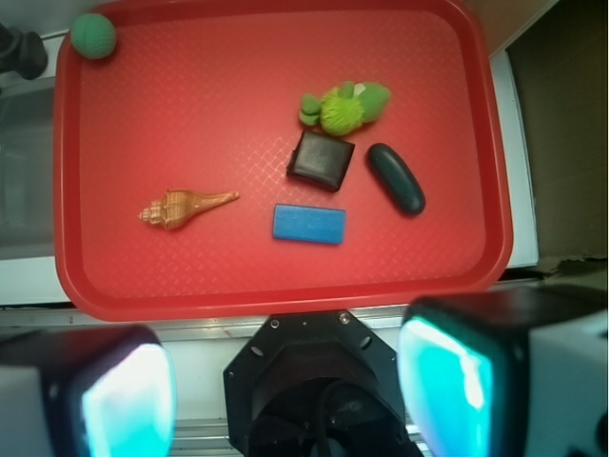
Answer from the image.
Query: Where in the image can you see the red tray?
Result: (67, 171)
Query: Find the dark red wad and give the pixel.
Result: I can't tell, because I don't see any dark red wad.
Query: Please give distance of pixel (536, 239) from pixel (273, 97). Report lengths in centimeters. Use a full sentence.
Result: The Euclidean distance from pixel (536, 239) to pixel (273, 97) measures 28.2cm.
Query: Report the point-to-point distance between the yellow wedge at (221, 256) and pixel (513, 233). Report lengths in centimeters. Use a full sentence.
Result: This image doesn't seem to have a yellow wedge in it.
